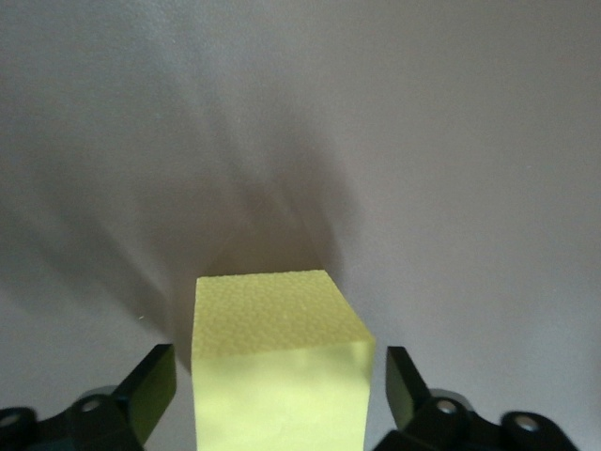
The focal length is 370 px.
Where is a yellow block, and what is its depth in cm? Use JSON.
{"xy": [283, 349], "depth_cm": 11.5}
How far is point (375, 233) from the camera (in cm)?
17.8
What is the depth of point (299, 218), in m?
0.167
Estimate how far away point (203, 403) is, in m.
0.112
